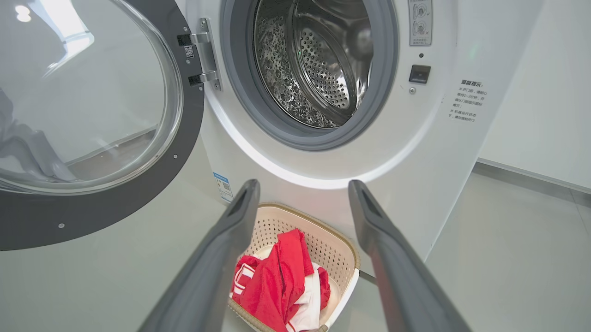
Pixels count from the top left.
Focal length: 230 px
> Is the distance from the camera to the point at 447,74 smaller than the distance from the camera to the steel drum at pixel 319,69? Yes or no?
Yes
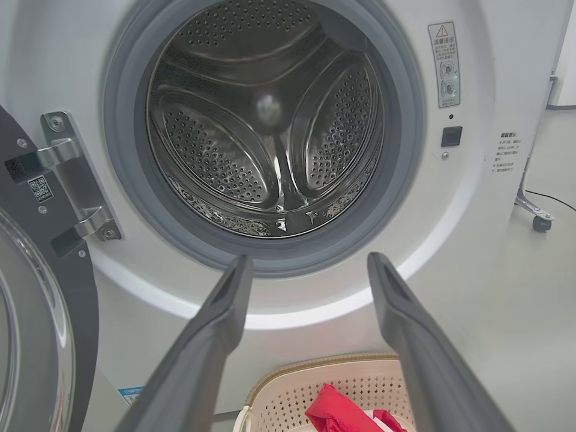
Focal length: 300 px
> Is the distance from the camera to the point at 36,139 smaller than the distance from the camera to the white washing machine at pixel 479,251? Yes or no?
Yes
